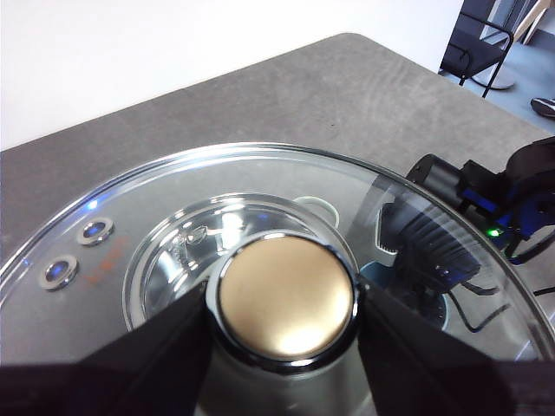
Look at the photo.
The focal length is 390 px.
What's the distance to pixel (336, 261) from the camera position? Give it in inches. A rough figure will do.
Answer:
Approx. 4 inches
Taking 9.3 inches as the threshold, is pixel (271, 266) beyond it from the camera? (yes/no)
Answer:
No
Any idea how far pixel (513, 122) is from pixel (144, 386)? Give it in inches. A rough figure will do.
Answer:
Approx. 38 inches
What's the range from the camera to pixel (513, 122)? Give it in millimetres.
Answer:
Approx. 859 millimetres
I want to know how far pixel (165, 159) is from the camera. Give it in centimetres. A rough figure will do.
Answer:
Approx. 21 centimetres
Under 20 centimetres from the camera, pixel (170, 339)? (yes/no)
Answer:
Yes
